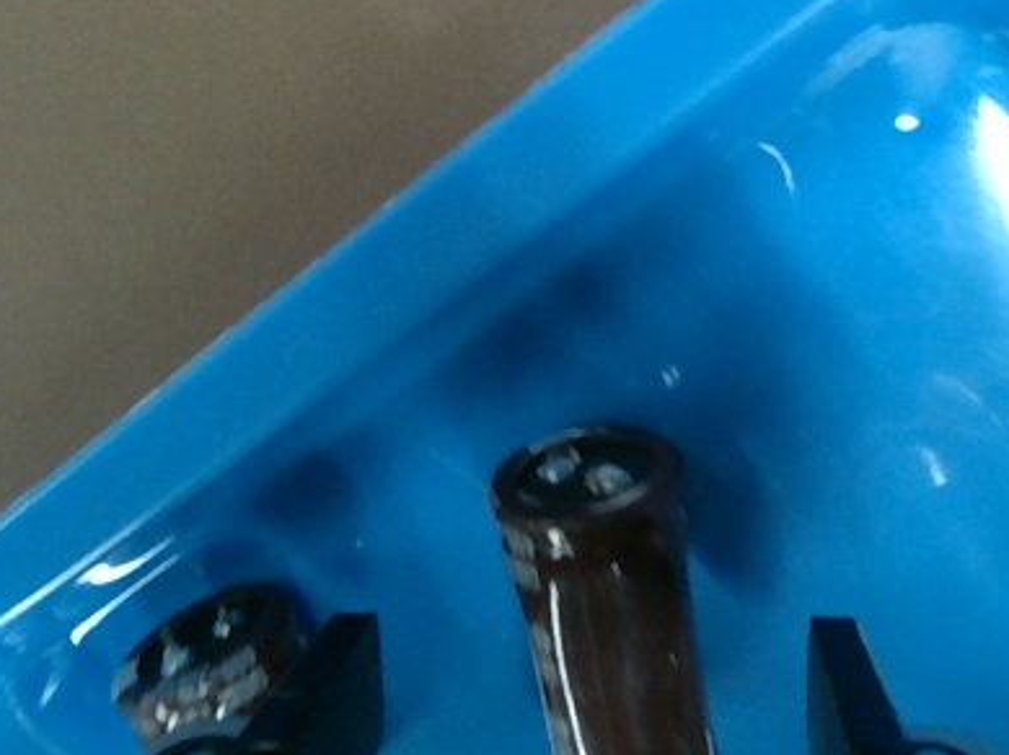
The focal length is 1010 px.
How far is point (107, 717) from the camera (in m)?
0.19
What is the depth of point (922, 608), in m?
0.17
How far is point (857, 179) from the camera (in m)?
0.15
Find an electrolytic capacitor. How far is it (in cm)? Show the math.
Pixel: (591, 521)
Endpoints: (533, 645), (693, 625)
Size in the image = √((693 − 533)² + (645 − 625)²) = 161 px
Real size ≈ 2.4 cm
Depth = focal length × real size / size in the image = 1010 × 2.4 / 161 = 15.1 cm
